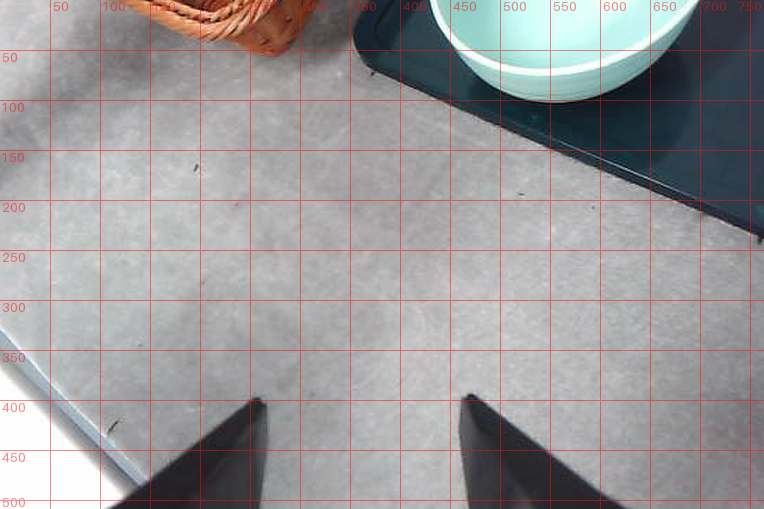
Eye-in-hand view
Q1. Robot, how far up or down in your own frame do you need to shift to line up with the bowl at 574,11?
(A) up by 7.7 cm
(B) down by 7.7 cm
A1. A

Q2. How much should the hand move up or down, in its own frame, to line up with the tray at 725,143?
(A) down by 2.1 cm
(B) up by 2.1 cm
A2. B

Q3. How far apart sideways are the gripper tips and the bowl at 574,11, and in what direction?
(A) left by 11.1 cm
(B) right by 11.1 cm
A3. B

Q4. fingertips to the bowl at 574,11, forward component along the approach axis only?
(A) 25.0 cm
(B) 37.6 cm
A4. A

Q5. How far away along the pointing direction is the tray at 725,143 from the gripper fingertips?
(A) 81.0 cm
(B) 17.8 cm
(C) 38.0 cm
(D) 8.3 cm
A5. B

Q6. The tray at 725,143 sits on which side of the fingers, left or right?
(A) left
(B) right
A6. B

